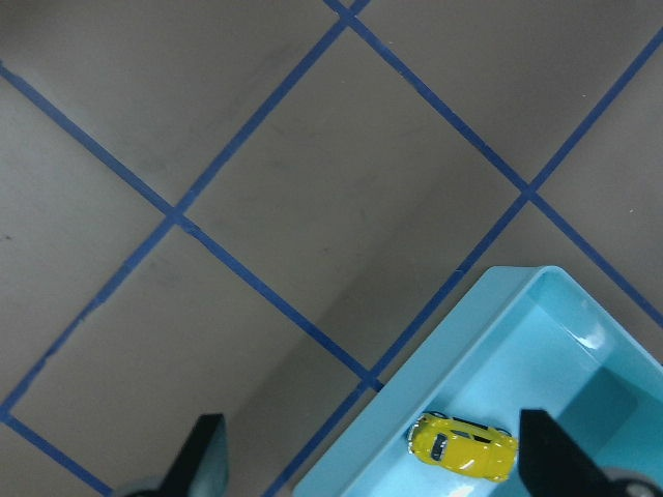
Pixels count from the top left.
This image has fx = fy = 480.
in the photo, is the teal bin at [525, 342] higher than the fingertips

yes

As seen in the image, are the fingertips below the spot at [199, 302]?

yes

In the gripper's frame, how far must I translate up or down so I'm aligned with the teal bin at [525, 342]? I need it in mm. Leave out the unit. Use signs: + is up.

-64

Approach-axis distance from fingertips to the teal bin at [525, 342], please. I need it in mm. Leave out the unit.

308

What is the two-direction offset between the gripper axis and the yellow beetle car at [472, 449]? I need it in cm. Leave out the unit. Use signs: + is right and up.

(+11.3, -15.0)

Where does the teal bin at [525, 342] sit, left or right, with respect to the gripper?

right

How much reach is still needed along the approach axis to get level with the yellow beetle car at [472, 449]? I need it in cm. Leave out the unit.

26.2

